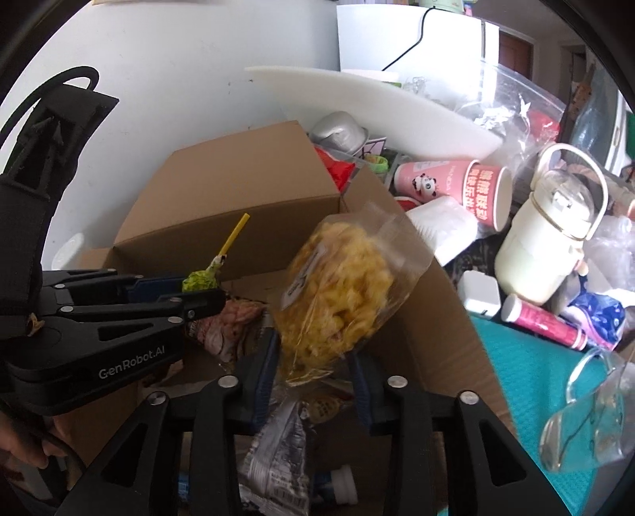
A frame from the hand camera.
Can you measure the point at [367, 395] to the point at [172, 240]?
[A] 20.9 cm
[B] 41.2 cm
[A]
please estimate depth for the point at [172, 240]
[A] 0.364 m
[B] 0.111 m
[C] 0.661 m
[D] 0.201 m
[D]
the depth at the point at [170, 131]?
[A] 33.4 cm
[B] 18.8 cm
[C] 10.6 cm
[A]
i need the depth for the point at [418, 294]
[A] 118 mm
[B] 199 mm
[A]
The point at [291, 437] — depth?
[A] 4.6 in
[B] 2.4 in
[A]
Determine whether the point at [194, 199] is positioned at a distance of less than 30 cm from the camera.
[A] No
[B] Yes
[B]
